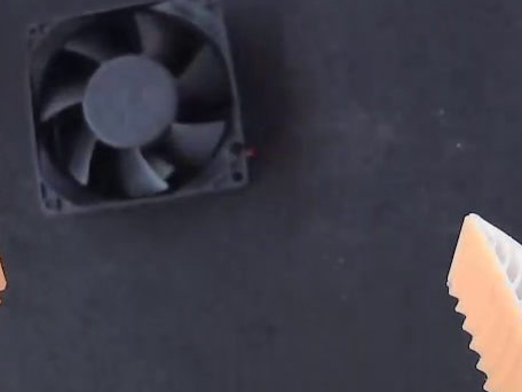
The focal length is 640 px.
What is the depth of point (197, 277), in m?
0.293
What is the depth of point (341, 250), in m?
0.290
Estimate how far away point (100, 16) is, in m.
0.278
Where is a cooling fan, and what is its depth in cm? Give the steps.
Position in the image: (135, 103)
Opposite edges: (32, 117), (236, 86)
Apparent size = sqrt((236 - 32)^2 + (117 - 86)^2) = 206 px
Real size ≈ 9.2 cm
Distance = focal length * real size / apparent size = 640 * 9.2 / 206 = 28.6 cm
